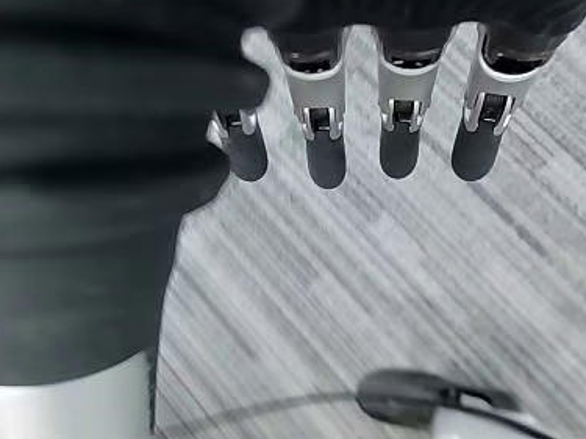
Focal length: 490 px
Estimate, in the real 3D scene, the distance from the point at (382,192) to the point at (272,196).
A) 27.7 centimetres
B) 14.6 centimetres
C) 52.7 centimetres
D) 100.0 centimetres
B
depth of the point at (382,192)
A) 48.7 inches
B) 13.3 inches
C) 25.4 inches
C
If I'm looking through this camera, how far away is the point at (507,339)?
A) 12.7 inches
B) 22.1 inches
B
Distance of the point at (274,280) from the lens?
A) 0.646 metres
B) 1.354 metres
A
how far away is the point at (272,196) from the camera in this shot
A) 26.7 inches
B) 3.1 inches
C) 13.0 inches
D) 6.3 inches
A
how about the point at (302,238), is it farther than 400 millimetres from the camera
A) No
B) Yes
B
